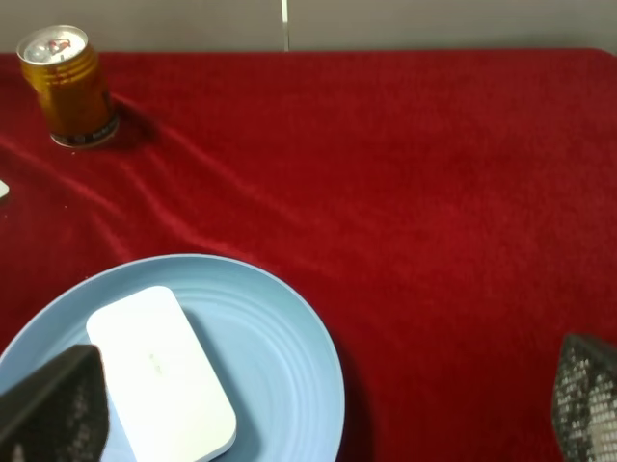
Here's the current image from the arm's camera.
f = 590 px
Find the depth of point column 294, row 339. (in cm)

40.3 cm.

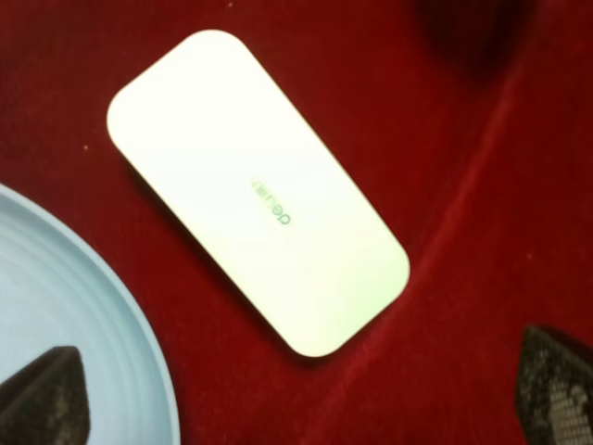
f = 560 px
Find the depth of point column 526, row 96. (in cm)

25.1 cm.

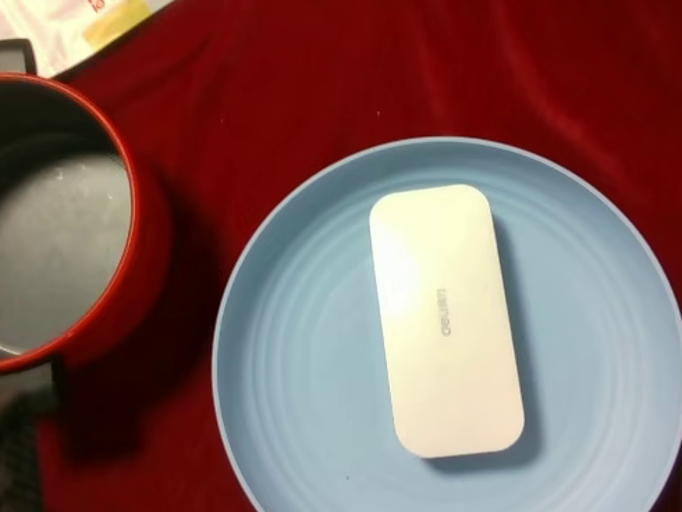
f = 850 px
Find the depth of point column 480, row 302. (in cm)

41.1 cm.

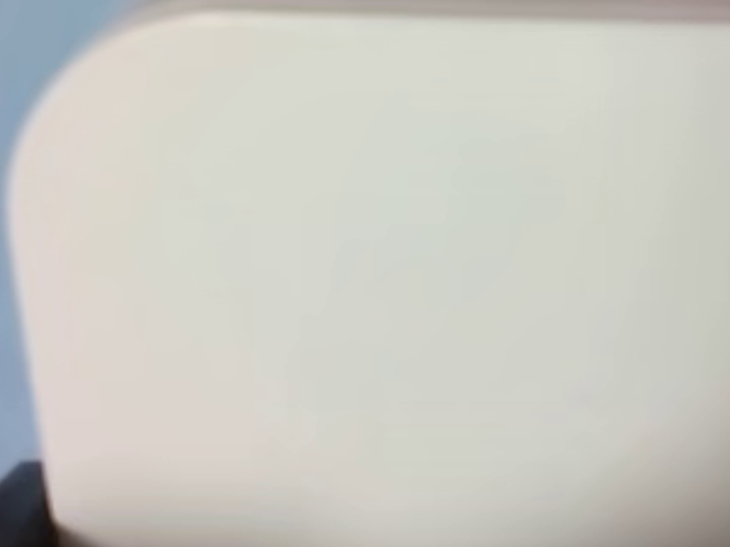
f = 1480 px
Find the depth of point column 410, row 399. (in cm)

10.5 cm.

